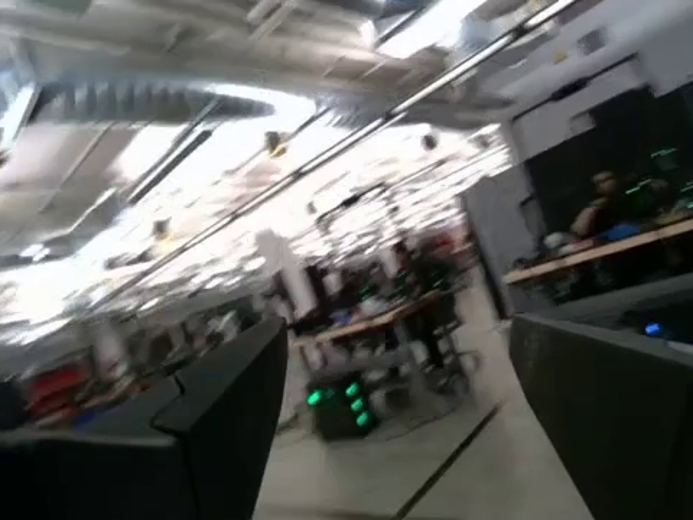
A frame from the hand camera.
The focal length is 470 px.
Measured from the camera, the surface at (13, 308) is 4.436 metres away.
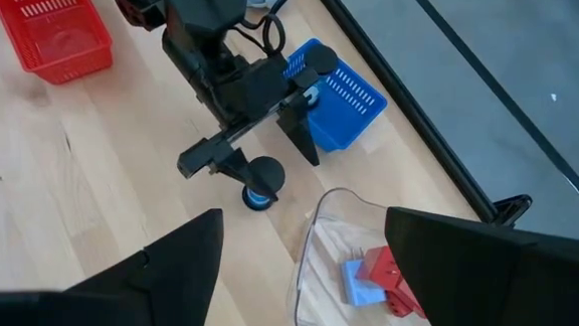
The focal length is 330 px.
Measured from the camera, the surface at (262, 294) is 0.421 metres away.
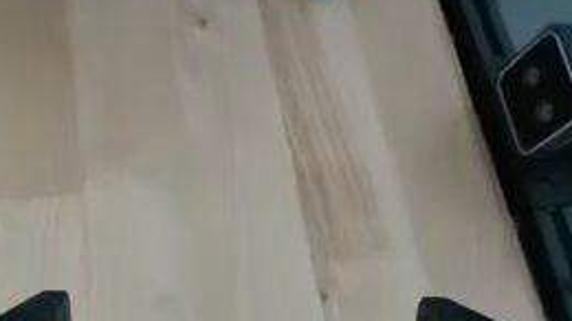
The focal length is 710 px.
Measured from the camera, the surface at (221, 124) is 0.328 metres away.
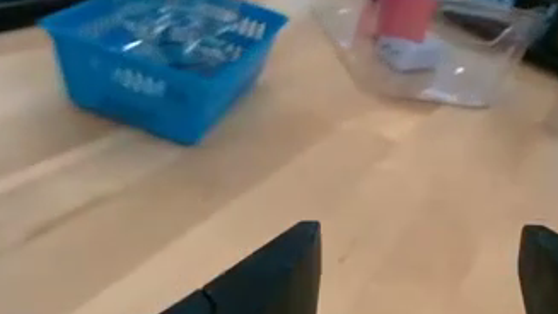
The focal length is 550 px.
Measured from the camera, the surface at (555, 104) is 0.586 metres away.
